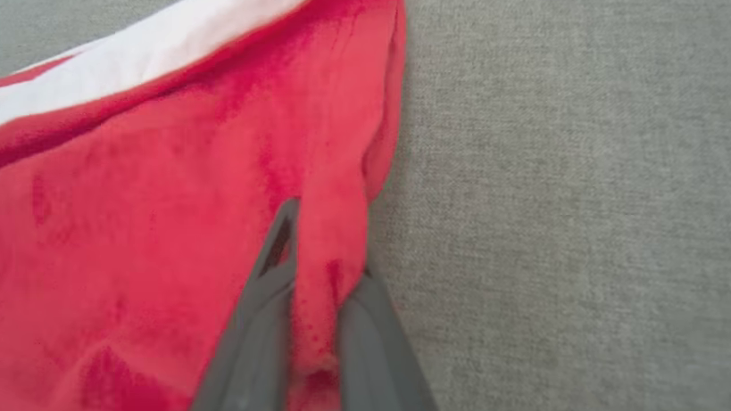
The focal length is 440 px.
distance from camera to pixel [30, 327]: 120 mm
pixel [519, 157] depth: 129 mm
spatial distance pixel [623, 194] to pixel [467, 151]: 42 mm
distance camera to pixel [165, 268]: 123 mm
